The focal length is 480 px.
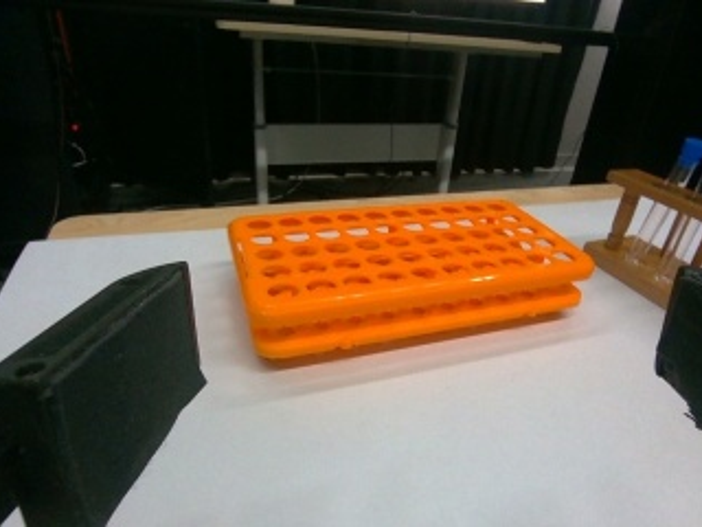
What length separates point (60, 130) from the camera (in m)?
1.288

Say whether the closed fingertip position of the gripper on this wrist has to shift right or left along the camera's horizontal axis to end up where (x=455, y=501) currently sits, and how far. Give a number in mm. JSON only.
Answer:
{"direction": "right", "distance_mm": 31}

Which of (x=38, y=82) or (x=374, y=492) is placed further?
(x=38, y=82)

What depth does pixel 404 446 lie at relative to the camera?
24.3cm

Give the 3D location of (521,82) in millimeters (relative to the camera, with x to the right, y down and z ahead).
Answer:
(886, -942, 2420)

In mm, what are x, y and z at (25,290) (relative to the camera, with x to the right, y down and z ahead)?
(-228, 19, 348)

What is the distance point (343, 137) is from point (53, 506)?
183.1cm

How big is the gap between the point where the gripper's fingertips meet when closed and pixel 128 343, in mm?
65

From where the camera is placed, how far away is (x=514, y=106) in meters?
2.478

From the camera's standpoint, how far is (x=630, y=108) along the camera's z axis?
4.561ft

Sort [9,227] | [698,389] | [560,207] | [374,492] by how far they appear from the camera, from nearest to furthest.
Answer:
[698,389], [374,492], [560,207], [9,227]

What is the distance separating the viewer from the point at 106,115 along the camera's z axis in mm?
1895

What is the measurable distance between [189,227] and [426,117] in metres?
1.995

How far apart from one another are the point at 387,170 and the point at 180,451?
2.289 metres

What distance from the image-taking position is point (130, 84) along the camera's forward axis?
5.693ft

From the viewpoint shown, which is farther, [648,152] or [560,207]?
[648,152]

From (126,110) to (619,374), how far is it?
6.313ft

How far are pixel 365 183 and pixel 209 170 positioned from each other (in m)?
0.871

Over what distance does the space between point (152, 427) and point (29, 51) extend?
1431 millimetres

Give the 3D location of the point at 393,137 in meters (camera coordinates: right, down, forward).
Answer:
(0.172, -0.499, 1.878)

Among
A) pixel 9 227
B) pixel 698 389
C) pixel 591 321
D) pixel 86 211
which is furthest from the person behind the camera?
pixel 86 211

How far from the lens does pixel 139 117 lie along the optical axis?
5.842 ft

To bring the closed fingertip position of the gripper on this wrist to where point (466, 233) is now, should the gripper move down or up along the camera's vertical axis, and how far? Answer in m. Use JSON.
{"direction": "up", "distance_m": 0.030}

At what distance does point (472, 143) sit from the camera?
98.58 inches

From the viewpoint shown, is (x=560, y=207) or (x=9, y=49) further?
(x=9, y=49)

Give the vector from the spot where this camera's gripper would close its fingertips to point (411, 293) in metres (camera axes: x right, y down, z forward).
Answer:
(0.020, 0.010, 0.176)

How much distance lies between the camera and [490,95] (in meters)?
2.401
